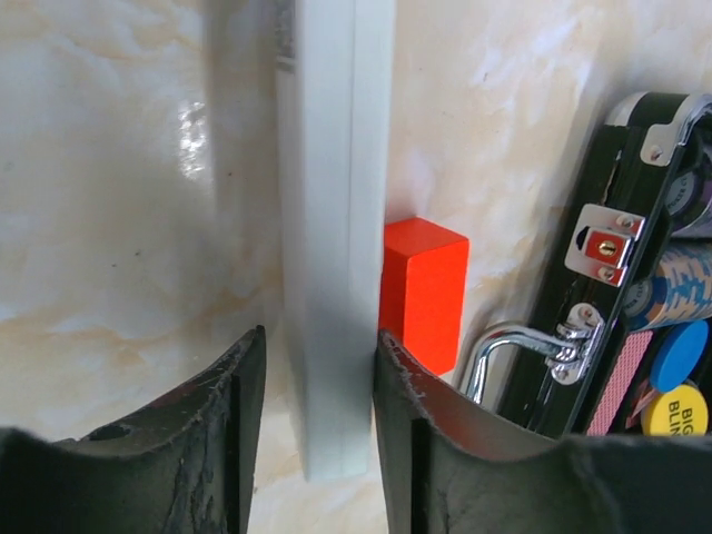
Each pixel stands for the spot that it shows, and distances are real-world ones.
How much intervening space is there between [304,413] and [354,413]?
0.047ft

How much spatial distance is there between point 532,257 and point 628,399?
143 mm

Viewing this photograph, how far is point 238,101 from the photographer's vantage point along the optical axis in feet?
0.396

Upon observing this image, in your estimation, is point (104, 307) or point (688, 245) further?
point (688, 245)

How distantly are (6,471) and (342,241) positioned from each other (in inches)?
3.48

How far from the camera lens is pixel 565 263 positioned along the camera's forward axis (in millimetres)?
209

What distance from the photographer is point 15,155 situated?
98mm

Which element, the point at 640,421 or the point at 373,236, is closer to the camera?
the point at 373,236

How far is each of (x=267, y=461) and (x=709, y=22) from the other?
27.3cm

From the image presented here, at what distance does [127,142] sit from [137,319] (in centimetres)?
4.7

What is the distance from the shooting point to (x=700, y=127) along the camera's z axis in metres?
0.184

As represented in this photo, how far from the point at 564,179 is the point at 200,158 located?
6.21 inches

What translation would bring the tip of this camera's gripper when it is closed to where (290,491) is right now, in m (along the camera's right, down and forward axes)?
(-0.013, 0.067, 0.038)

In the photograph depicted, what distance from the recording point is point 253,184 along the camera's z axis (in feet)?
0.430

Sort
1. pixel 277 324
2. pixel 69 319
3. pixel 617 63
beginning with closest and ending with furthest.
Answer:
pixel 69 319 → pixel 277 324 → pixel 617 63

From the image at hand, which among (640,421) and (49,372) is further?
(640,421)

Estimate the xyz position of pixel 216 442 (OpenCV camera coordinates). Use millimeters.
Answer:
(-24, 30, 80)

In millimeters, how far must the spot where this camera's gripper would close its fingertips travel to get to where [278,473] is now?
66

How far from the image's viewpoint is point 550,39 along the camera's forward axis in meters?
0.175

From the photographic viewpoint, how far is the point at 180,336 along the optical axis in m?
0.135

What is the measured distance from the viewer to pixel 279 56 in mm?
117

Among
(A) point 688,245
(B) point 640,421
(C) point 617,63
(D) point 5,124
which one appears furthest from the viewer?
(B) point 640,421

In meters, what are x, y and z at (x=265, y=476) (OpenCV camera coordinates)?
(-0.034, 0.078, 0.176)

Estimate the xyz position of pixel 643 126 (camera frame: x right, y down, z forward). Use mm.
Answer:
(109, -53, 187)

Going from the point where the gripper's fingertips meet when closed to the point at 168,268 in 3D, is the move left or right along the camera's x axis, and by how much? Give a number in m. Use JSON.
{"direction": "left", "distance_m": 0.038}

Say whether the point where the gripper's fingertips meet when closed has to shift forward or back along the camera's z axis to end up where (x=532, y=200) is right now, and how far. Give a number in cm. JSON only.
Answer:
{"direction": "forward", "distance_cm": 5.6}

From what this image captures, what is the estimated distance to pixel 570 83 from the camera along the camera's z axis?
0.190 meters
